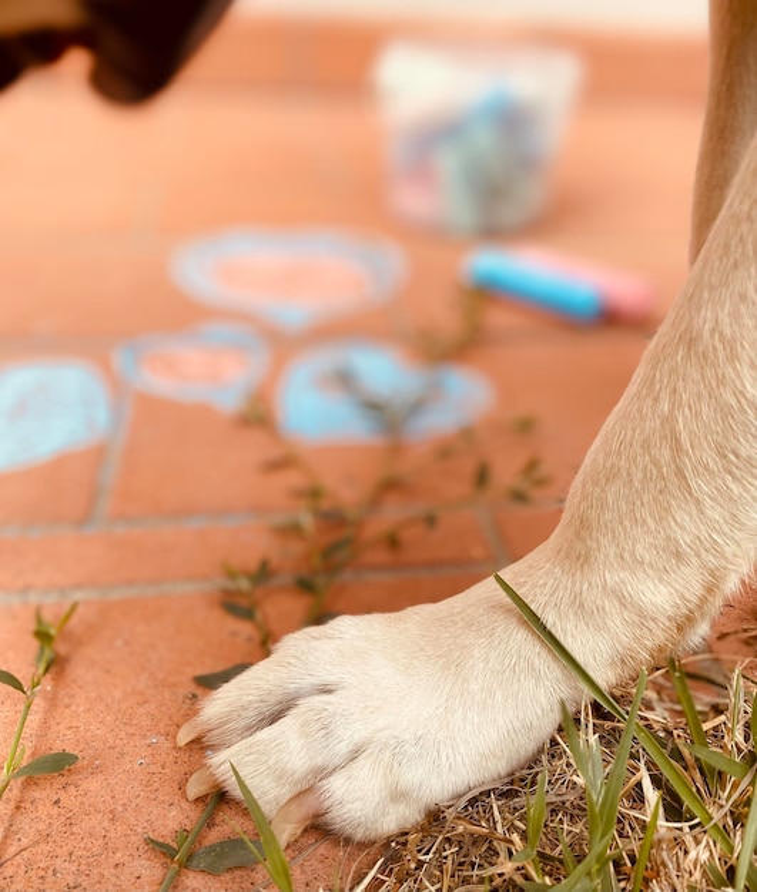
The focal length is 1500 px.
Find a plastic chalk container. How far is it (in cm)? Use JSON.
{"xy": [472, 130], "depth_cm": 81.8}
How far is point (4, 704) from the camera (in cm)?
45.3
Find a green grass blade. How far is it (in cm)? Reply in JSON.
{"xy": [620, 713], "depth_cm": 42.8}
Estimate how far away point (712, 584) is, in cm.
42.5
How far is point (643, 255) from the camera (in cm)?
80.3
